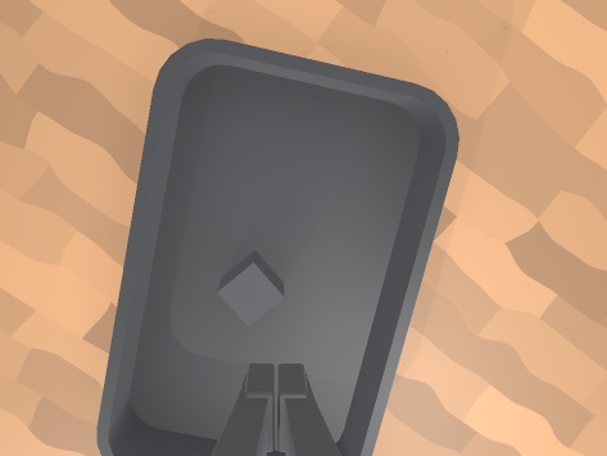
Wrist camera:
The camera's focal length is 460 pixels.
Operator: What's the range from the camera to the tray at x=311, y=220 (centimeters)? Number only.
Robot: 26.5
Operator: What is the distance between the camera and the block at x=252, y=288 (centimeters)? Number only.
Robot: 24.4
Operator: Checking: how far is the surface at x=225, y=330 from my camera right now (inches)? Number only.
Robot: 10.8
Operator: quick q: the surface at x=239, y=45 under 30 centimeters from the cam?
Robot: Yes
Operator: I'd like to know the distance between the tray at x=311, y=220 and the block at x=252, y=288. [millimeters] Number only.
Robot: 53
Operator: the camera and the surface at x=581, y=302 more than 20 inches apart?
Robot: No
